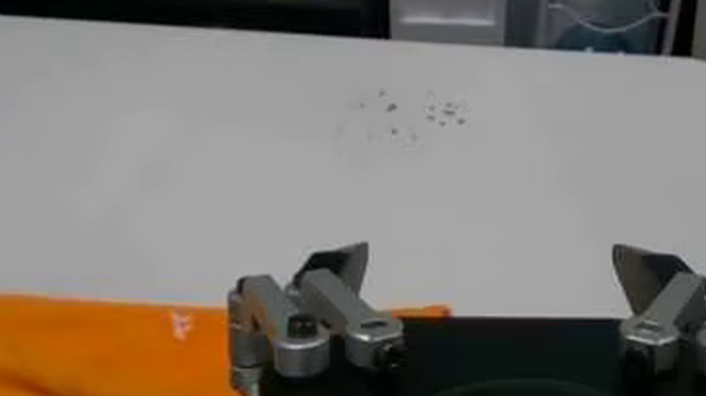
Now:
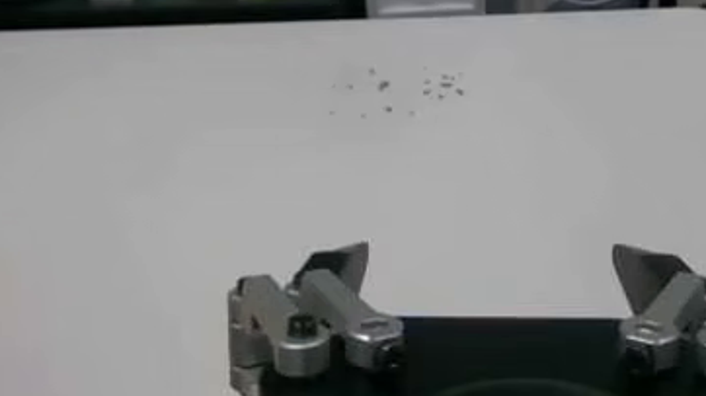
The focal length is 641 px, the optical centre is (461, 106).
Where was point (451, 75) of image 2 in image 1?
[456, 104]
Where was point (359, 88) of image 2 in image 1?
[370, 108]
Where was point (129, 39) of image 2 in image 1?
[164, 38]
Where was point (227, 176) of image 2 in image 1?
[241, 180]
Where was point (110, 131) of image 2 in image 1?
[140, 126]
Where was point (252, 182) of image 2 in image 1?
[263, 188]
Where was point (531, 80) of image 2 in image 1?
[528, 116]
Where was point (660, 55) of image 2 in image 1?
[651, 103]
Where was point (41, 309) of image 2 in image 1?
[70, 285]
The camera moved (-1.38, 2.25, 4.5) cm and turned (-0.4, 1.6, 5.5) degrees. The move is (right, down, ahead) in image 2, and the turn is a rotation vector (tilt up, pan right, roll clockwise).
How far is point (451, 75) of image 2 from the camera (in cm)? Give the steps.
Same point in image 1: (456, 104)
Lens distortion: small
With the camera's turn undone = (456, 104) rotated by (0.4, -1.6, -5.5) degrees = (438, 101)
Parallax in y = 101 - 75 = 26 px
Pixels from centre = 101 - 106 = -5 px
Depth = (focal length * move down - pixels from centre * move ahead) / parallax = (641 * 2.25 - (-5) * 4.5) / 26 = (1442.25 - (-22.5)) / 26 = 1464.75 / 26 = 56.3 cm
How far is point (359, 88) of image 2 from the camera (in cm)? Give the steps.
Same point in image 1: (370, 108)
Lens distortion: small
With the camera's turn undone = (370, 108) rotated by (0.4, -1.6, -5.5) degrees = (352, 113)
Parallax in y = 113 - 88 = 25 px
Pixels from centre = 113 - 106 = 7 px
Depth = (focal length * move down - pixels from centre * move ahead) / parallax = (641 * 2.25 - 7 * 4.5) / 25 = (1442.25 - 31.5) / 25 = 1410.75 / 25 = 56.4 cm
